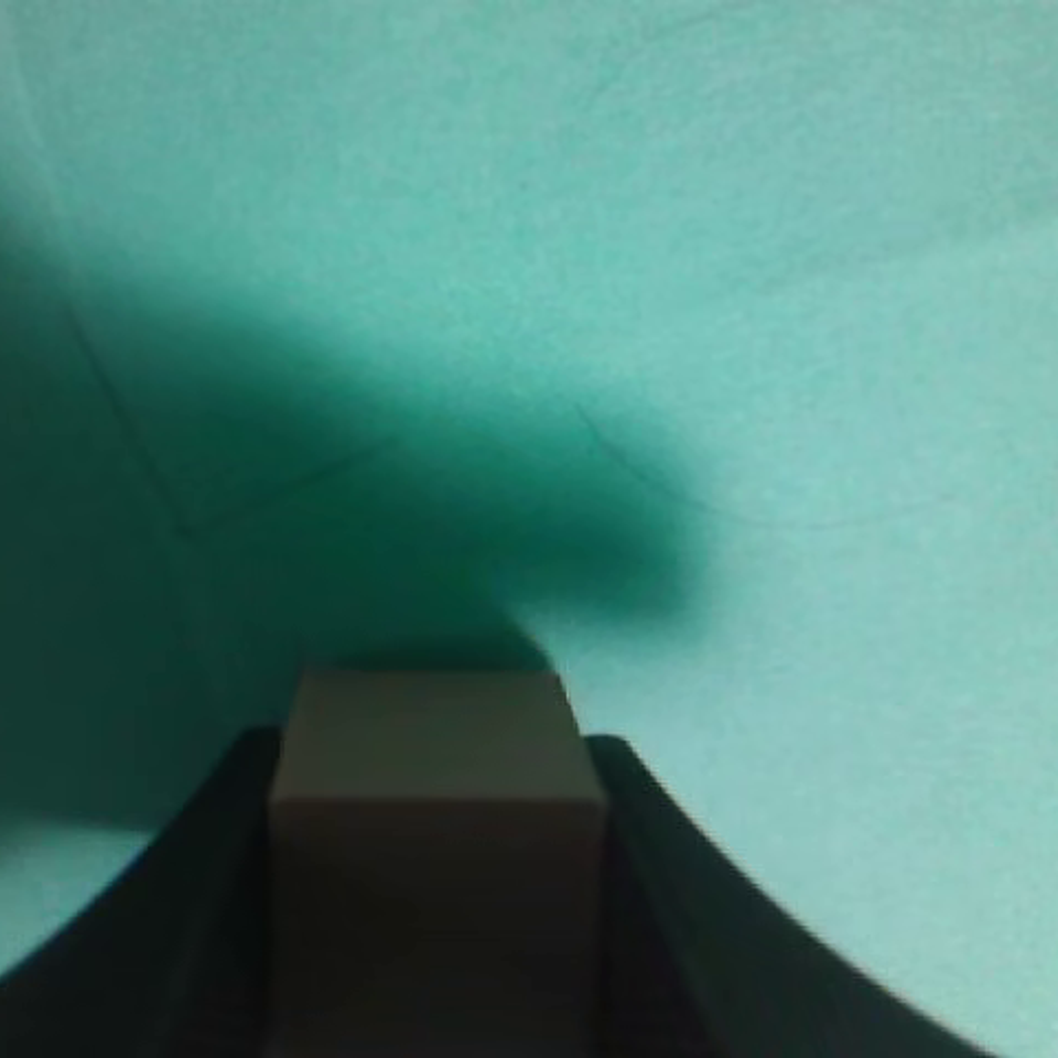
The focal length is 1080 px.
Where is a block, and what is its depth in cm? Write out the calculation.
Location: (437, 803)
Opposite edges: (272, 865), (600, 865)
Span in pixels = 600 - 272 = 328 px
Physical span ≈ 2.9 cm
Depth = focal length * physical span / span in pixels = 1080 * 2.9 / 328 = 9.5 cm
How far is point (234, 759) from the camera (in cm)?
10.8
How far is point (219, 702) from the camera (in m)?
0.13
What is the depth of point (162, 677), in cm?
12.8
